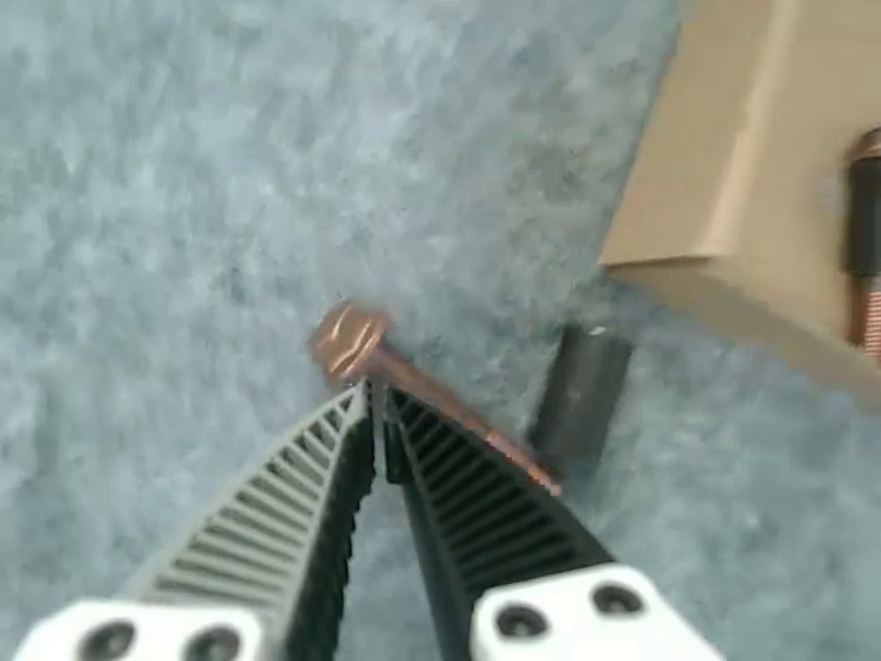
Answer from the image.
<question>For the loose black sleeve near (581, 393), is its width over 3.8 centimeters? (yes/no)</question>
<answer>no</answer>
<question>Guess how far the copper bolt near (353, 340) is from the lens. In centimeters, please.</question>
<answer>13.3 centimeters</answer>
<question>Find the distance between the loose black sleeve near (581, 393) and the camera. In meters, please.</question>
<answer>0.152 meters</answer>
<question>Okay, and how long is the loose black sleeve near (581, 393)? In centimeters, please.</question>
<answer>3.9 centimeters</answer>
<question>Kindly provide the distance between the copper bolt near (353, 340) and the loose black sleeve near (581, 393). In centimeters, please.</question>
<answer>5.8 centimeters</answer>
